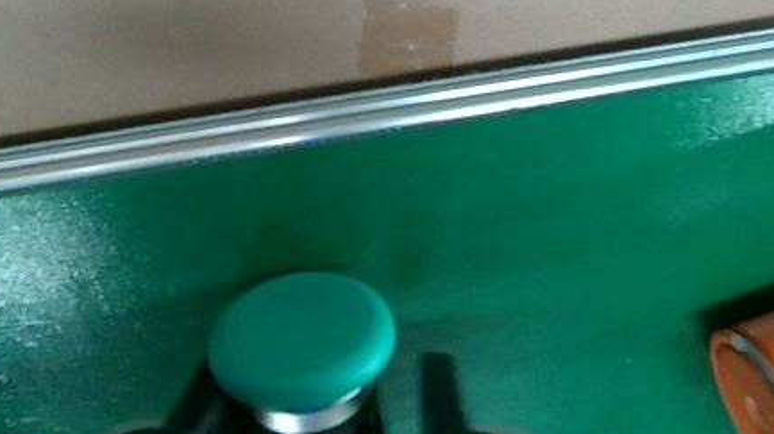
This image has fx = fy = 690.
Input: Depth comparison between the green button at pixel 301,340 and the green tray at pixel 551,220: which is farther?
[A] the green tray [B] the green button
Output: A
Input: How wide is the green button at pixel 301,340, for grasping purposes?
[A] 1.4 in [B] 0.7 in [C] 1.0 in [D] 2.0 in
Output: A
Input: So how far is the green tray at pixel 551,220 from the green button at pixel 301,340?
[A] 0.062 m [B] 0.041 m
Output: A
